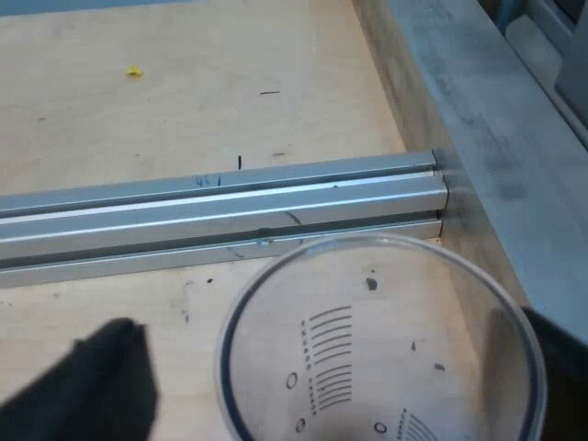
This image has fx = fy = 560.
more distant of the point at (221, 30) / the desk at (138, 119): point at (221, 30)
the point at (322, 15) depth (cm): 42
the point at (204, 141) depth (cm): 31
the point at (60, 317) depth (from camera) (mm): 232
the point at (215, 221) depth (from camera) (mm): 234
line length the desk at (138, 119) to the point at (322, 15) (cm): 17
